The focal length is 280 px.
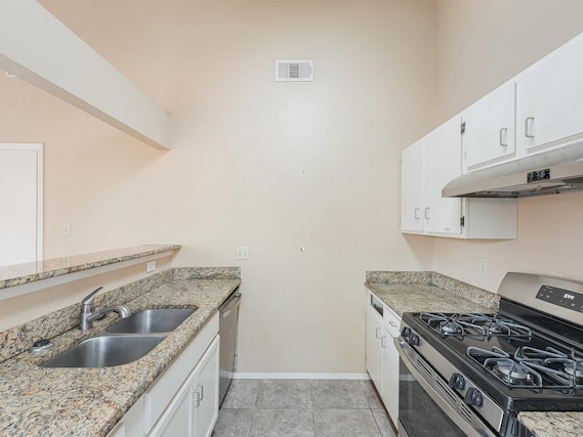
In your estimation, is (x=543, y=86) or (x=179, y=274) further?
(x=179, y=274)

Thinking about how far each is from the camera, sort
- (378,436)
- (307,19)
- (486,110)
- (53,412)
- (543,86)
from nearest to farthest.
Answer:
(53,412) < (543,86) < (486,110) < (378,436) < (307,19)

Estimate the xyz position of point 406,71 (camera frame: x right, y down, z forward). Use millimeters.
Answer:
(1102, -1412, 2705)

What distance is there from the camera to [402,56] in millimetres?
2703

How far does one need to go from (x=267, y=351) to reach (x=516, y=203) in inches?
91.7

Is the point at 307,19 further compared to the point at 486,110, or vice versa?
the point at 307,19

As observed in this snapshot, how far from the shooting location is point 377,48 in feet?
8.87

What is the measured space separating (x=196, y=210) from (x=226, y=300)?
0.94 meters

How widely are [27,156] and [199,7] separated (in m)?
2.15

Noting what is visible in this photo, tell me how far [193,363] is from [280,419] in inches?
41.6

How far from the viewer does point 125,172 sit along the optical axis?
9.01ft

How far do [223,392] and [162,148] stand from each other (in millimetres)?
2170

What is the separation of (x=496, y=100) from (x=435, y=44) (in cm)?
169

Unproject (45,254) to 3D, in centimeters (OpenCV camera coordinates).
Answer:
(-234, 34, 277)

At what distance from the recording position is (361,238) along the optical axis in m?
2.71

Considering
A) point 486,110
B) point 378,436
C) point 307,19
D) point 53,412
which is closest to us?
point 53,412

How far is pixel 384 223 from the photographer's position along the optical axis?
2.70m

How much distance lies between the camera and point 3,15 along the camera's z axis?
1178mm

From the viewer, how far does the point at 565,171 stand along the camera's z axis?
89 centimetres

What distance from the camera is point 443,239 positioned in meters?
2.54

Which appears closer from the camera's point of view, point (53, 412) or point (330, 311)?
point (53, 412)

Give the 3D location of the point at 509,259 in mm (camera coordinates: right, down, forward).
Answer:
(1366, 257, 1748)

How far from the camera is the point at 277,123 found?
273 cm
